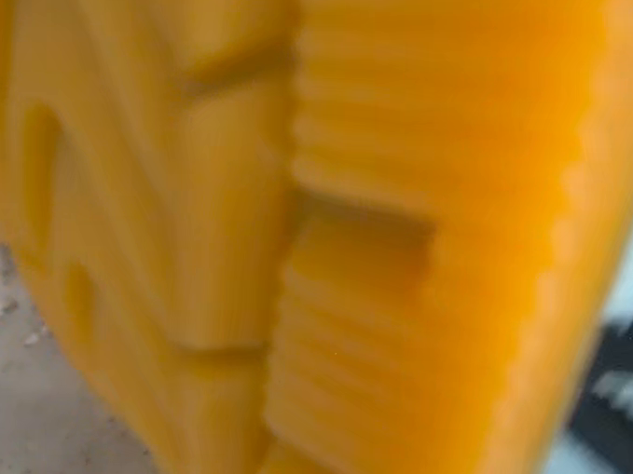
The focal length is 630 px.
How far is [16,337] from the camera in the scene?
0.315 feet

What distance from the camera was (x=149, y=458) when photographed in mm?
111

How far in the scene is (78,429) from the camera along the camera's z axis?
10.3 centimetres

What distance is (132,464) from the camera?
0.110 meters

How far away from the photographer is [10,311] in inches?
3.75
